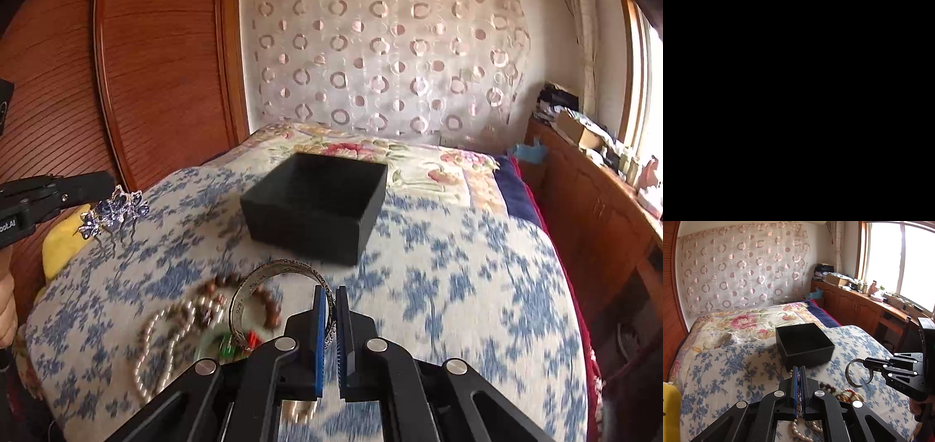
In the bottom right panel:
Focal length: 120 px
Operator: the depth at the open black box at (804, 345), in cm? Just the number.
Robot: 37.0
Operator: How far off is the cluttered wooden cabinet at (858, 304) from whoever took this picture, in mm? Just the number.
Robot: 1419
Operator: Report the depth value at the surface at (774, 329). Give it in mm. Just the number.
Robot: 982
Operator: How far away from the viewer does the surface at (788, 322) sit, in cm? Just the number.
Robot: 110.9
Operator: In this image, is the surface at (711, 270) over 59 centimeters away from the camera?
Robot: Yes
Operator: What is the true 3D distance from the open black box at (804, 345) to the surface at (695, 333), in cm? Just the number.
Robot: 104.5
